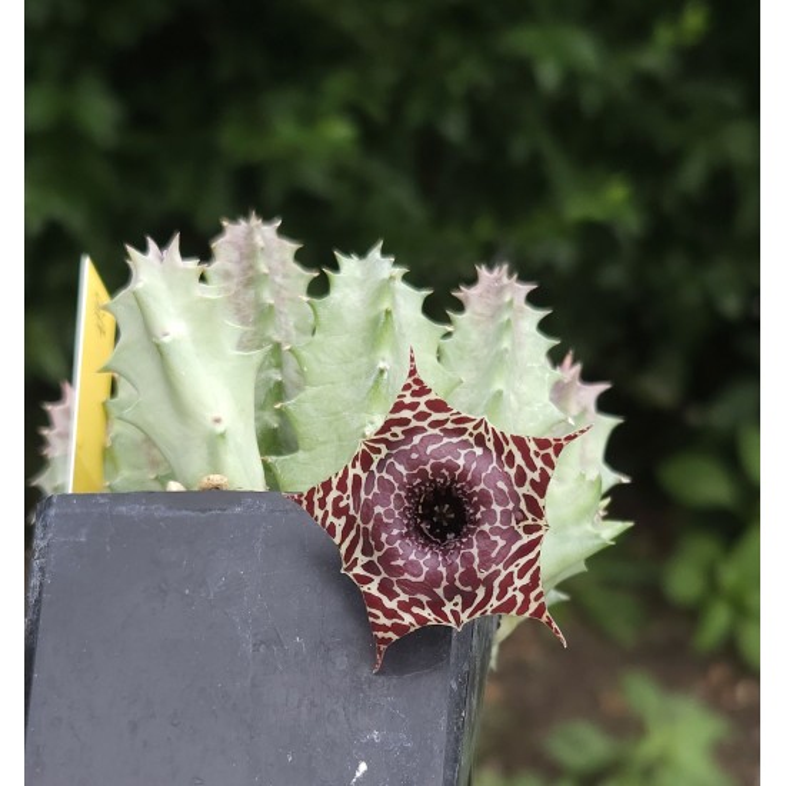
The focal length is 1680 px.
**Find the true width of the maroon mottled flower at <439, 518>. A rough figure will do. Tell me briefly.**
37 millimetres wide.

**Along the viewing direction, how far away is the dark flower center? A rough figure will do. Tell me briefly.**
Maybe 233 millimetres.

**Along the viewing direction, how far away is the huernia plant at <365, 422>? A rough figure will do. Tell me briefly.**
252 millimetres from the camera.

